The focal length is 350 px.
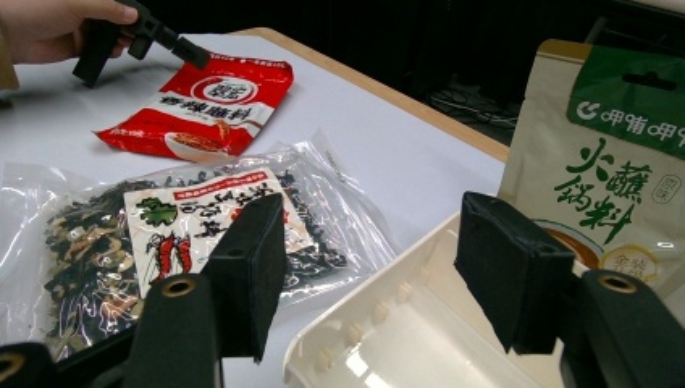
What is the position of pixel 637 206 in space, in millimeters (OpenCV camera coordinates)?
(176, 7, 208)

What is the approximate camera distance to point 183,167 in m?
0.317

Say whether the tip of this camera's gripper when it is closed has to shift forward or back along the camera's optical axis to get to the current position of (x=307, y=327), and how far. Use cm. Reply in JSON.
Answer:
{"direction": "forward", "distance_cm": 7.0}

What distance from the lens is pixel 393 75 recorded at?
1.670 metres

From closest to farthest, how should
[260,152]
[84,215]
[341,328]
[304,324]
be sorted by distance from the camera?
1. [341,328]
2. [304,324]
3. [84,215]
4. [260,152]

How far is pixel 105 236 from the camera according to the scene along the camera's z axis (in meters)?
0.243

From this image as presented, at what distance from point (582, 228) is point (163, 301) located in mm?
257

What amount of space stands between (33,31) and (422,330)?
46.6 cm

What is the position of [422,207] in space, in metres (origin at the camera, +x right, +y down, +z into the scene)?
(0.078, 0.013, 0.341)

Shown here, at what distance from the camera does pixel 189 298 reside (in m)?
0.062

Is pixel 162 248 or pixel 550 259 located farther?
pixel 162 248

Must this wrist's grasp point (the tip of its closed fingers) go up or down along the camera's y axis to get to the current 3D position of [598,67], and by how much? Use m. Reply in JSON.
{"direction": "up", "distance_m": 0.081}

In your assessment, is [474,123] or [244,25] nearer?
[244,25]

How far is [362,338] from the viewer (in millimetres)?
233

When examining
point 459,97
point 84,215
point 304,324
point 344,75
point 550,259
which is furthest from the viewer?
point 459,97

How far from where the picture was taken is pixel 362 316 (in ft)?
0.738

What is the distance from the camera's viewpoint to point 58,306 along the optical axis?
214mm

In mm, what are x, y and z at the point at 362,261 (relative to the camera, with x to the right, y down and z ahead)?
(16, 52, 276)

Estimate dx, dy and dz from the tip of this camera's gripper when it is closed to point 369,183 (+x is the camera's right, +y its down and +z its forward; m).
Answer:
(0.019, -0.017, 0.246)

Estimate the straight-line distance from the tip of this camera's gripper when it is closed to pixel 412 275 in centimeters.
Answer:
15.8

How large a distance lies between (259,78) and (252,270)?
447mm

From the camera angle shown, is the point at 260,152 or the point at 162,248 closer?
the point at 162,248

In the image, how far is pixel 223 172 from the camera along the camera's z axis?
1.044 feet

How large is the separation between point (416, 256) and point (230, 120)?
0.265 meters

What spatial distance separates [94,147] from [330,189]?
0.244 meters

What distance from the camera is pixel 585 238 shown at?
23.1 centimetres
